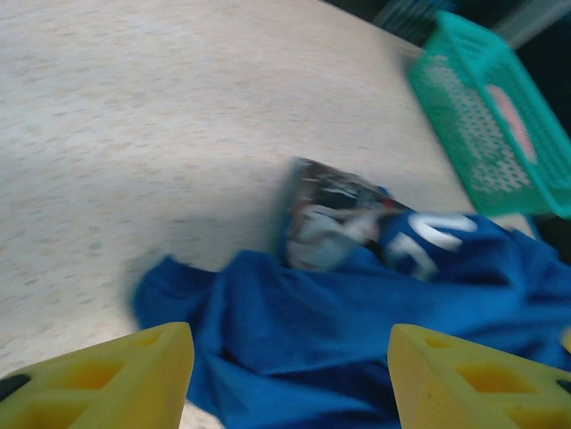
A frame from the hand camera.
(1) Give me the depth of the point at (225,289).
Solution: Roughly 20.4 cm.
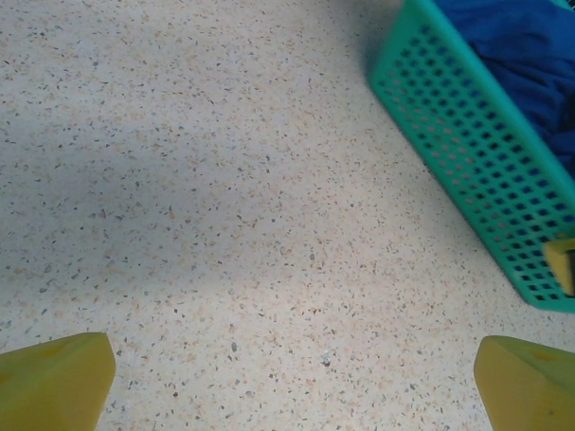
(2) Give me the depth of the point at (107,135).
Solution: Roughly 24.0 cm.
